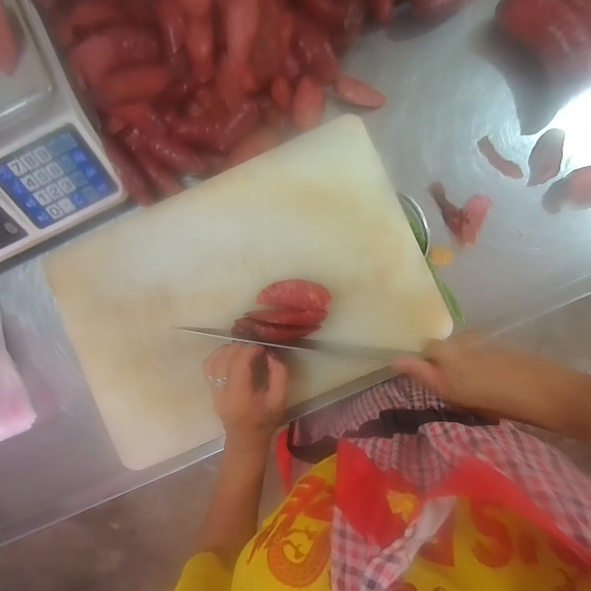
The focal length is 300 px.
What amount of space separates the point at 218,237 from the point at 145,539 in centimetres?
153.6

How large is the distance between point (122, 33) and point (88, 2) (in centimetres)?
5.0

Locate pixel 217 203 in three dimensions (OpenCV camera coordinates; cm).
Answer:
(-9.6, -11.3, 36.5)

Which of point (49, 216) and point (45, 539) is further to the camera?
point (45, 539)

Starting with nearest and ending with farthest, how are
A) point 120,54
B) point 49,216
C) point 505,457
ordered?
point 505,457, point 120,54, point 49,216

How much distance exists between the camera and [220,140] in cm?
36.6

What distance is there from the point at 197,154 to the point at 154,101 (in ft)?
0.239

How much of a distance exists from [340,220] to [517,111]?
273 millimetres

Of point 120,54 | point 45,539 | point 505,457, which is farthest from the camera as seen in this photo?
point 45,539

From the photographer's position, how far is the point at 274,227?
35.9cm

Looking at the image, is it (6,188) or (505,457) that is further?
(6,188)

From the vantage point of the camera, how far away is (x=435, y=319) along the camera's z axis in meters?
0.342

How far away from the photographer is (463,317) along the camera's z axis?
1.163ft

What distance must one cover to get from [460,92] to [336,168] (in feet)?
0.630

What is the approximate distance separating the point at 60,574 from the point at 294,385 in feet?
5.819

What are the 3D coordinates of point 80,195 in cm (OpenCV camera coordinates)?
(-26.4, -12.2, 36.4)

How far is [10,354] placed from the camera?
40.2 cm

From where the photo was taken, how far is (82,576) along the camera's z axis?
4.210 feet

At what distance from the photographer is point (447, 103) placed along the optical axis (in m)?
0.375

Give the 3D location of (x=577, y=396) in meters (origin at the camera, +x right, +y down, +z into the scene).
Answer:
(0.213, 0.076, 0.224)

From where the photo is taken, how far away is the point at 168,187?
369mm

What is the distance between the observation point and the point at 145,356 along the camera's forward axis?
1.220 ft

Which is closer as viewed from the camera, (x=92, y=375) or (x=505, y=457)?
(x=505, y=457)
